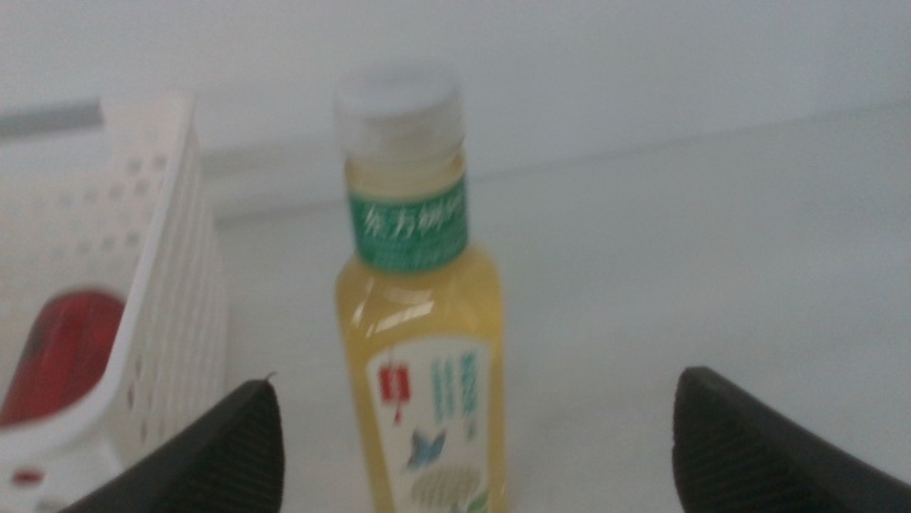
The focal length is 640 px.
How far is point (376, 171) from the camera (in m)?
0.194
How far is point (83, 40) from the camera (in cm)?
44.3
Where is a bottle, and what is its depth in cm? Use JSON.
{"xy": [419, 298], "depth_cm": 22.0}
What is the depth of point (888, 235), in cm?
47.2
